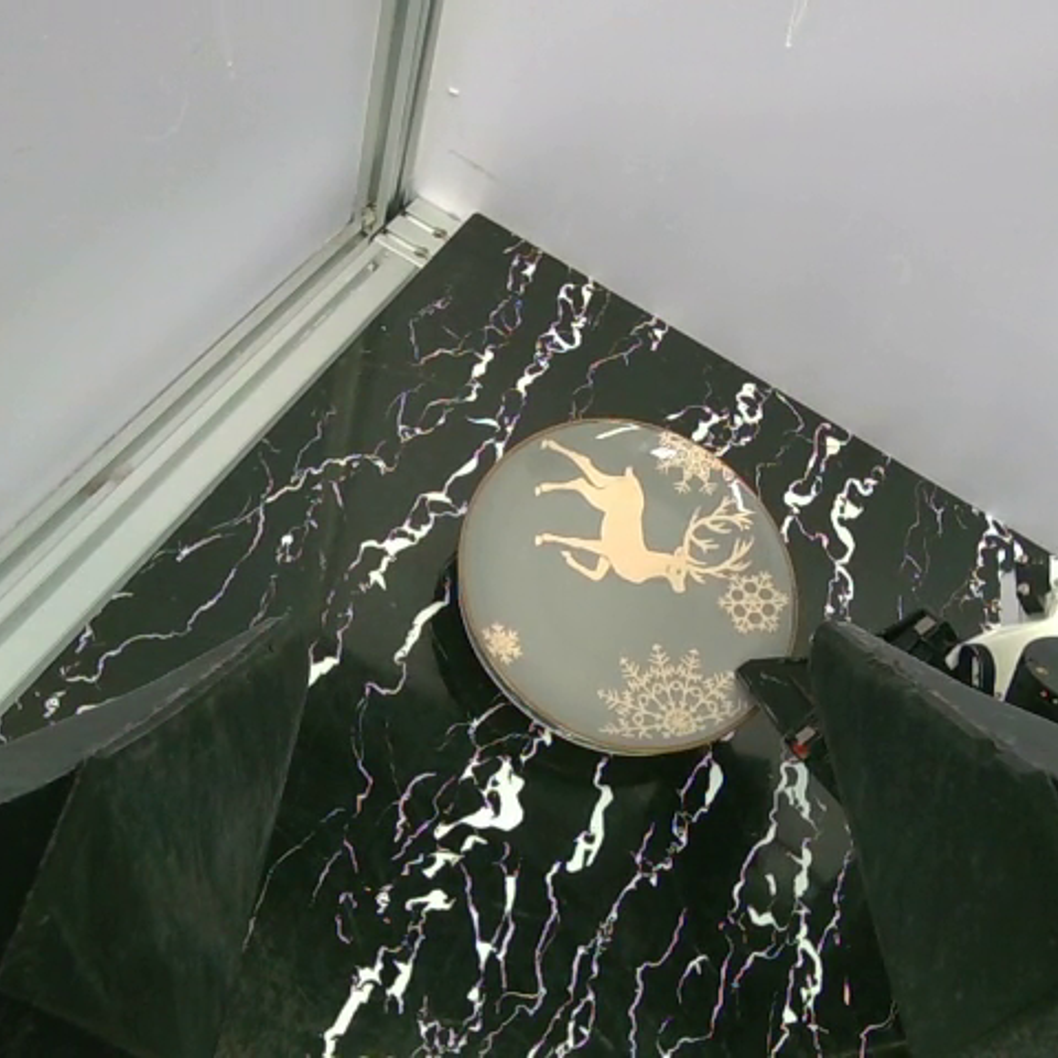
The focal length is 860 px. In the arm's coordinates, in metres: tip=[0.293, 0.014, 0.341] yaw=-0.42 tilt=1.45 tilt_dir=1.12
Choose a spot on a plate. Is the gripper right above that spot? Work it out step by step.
Plate: pixel (629, 585)
Spot straight below the gripper: (354, 931)
Error right in the picture ≈ 0.132 m
Error up in the picture ≈ 0.199 m
Picture right, in the arm's axes = (cos(yaw), sin(yaw)) = (cos(-0.42), sin(-0.42)) = (0.913, -0.408)
Picture up, in the arm's axes = (-sin(yaw), cos(yaw)) = (0.408, 0.913)
Move = error right * picture right + error up * picture up = 0.132 * (0.913, -0.408) + 0.199 * (0.408, 0.913) = (0.202, 0.128) m
Goal = tip + move = (0.293, 0.014) + (0.202, 0.128) = (0.495, 0.142) m
Distance to move = sqrt(0.202^2 + 0.128^2) = 0.239 m
Lined up (within 0.02 m)? 0.239 >= 0.02, so no
